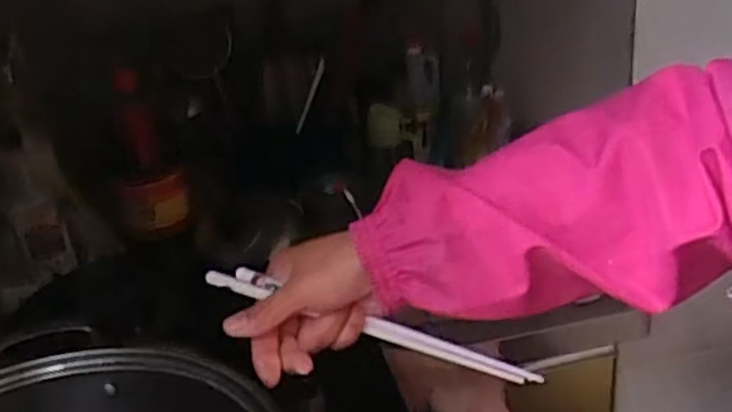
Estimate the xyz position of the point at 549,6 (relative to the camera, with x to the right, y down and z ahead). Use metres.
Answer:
(0.363, -0.393, 1.520)

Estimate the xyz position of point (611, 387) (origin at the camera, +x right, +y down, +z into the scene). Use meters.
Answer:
(0.369, 0.272, 1.155)

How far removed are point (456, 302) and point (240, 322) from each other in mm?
140

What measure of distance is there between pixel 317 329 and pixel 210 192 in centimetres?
73.4

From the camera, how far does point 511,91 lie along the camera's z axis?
155.6 cm

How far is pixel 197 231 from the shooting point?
121.0 cm

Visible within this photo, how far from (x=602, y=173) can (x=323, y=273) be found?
7.11 inches

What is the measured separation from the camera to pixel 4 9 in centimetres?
116.1

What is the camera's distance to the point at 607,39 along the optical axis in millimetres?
1658

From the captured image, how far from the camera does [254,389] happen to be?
0.454m

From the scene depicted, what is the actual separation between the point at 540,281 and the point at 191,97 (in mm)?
825

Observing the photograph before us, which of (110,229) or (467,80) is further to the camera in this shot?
(467,80)

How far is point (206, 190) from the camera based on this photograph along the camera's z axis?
3.930 feet

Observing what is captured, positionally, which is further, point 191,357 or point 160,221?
point 160,221

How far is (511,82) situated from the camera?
154.4 centimetres

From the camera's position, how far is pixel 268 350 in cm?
49.8

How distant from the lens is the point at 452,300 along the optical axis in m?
0.473

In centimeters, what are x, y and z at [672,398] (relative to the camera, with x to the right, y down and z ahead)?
(47.4, 29.8, 119.0)

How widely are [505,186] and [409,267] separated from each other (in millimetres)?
77

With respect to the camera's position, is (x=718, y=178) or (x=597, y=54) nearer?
(x=718, y=178)

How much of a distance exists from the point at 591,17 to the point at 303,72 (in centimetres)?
65.8

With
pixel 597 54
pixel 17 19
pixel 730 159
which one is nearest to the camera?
pixel 730 159

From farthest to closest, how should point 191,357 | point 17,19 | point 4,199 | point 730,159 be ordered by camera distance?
1. point 17,19
2. point 4,199
3. point 191,357
4. point 730,159
